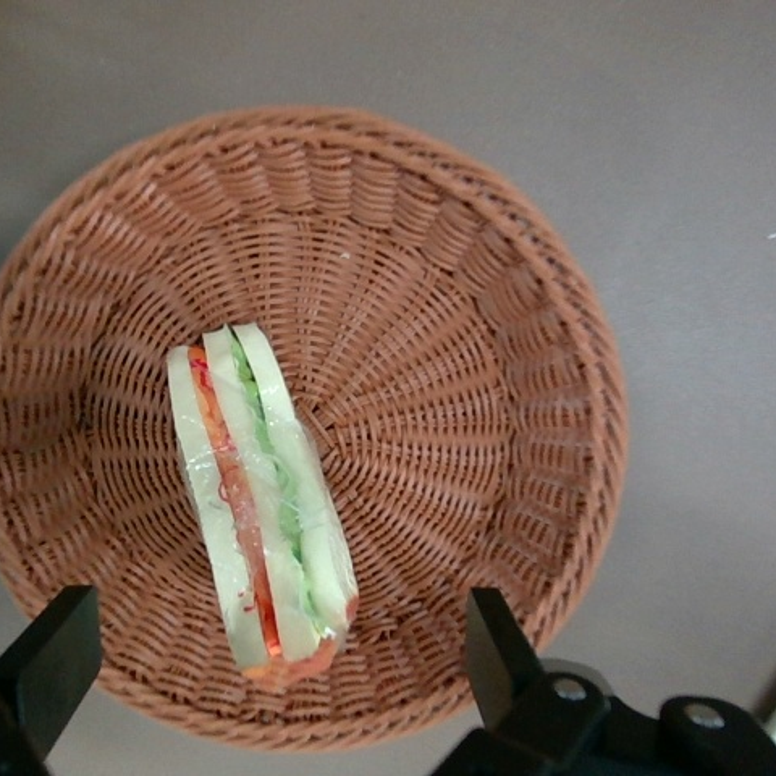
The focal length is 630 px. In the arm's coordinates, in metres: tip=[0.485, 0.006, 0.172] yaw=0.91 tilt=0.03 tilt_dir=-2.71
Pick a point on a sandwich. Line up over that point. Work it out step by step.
Sandwich: pixel (264, 493)
Where the gripper would land: (306, 503)
Error right in the picture ≈ -0.016 m
Error up in the picture ≈ 0.003 m
Picture right, in the arm's axes = (cos(yaw), sin(yaw)) = (cos(0.91), sin(0.91)) = (0.614, 0.790)
Picture up, in the arm's axes = (-sin(yaw), cos(yaw)) = (-0.790, 0.614)
Move = error right × picture right + error up × picture up = -0.016 × (0.614, 0.790) + 0.003 × (-0.790, 0.614) = (-0.012, -0.011) m
Target = tip + move = (0.485, 0.006) + (-0.012, -0.011) = (0.473, -0.005) m
Distance to move = √((-0.012)² + (-0.011)²) = 0.016 m
Lined up to begin with (within 0.02 m)? 0.016 < 0.02, so yes
